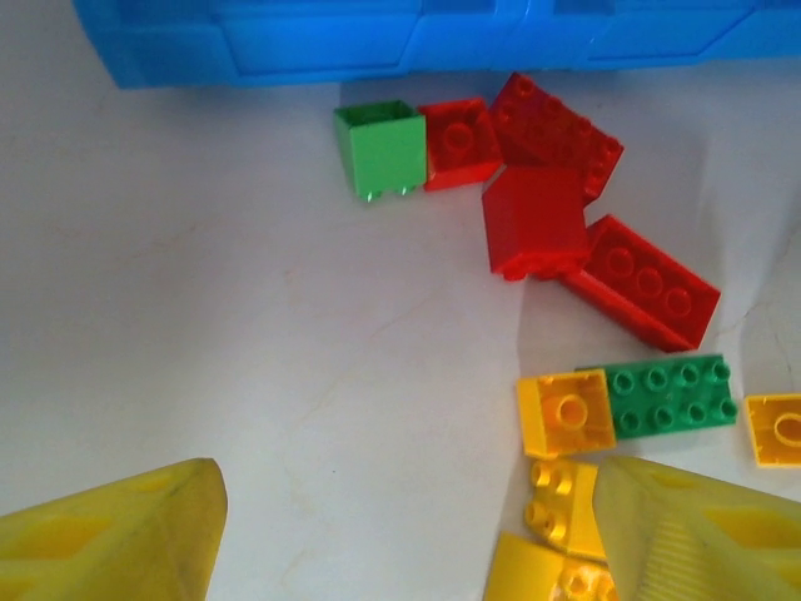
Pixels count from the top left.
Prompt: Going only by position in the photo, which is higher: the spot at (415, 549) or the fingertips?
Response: The fingertips.

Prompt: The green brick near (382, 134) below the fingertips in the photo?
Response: No.

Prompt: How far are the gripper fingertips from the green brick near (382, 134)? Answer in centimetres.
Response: 14.2 centimetres.

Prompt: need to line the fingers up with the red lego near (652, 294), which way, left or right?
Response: Right.

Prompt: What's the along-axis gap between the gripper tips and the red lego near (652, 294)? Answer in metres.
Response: 0.124 metres.

